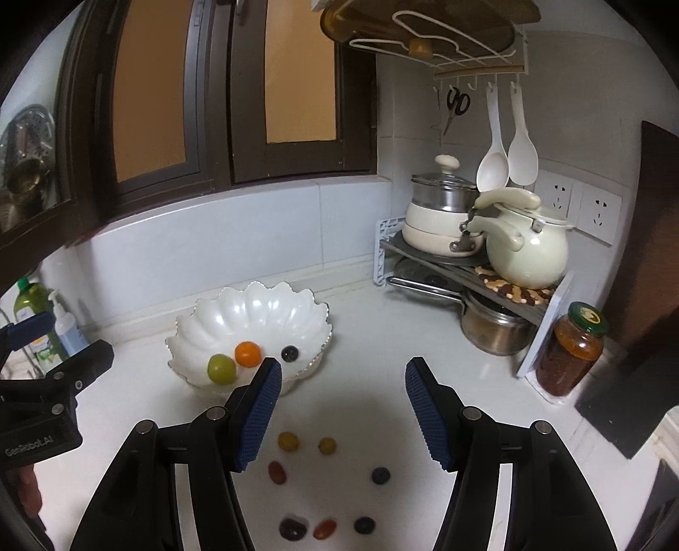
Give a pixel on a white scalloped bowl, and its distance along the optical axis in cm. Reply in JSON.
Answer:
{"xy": [255, 313], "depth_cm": 50.3}

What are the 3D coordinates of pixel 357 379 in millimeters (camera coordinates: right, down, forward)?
(21, 137, 390)

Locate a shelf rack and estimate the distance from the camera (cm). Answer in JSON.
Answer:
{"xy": [479, 276], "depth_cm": 40.4}

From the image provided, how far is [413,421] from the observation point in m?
0.32

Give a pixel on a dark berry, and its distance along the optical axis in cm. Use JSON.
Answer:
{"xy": [290, 353], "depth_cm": 40.0}

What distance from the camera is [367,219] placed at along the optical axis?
60.5cm

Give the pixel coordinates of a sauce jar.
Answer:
(570, 349)

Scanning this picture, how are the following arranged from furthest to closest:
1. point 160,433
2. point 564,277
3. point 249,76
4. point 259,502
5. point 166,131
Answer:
point 166,131, point 249,76, point 564,277, point 259,502, point 160,433

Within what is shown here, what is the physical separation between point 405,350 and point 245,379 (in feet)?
0.89

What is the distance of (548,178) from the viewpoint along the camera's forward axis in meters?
0.35

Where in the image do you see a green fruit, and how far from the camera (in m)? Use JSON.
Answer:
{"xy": [221, 369], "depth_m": 0.340}

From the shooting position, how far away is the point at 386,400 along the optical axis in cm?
35.3

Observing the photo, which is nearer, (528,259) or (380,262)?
(528,259)

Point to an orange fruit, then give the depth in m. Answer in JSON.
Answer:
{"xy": [247, 354], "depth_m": 0.384}

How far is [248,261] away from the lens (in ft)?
1.72

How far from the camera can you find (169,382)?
36.1 centimetres

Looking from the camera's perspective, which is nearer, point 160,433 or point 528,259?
point 160,433

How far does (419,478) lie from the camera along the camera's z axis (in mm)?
244

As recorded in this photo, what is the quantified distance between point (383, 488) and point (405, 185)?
0.62 m

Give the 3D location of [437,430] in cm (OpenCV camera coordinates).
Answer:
(3.1, 4.6, 7.3)

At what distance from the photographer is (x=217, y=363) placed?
344 millimetres

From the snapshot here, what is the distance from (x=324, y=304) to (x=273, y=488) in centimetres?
30.1

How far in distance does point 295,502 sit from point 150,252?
1.626 feet
